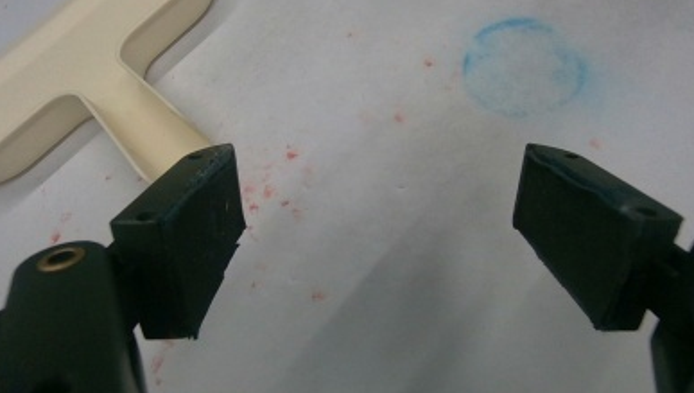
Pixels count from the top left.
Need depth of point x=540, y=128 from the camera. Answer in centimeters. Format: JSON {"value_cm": 14}
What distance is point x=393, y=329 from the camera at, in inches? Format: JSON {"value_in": 5}
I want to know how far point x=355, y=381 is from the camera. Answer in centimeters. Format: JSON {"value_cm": 12}
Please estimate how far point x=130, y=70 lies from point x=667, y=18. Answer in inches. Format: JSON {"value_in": 9}
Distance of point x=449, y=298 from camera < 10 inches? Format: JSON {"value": true}
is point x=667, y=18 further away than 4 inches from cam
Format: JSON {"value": true}
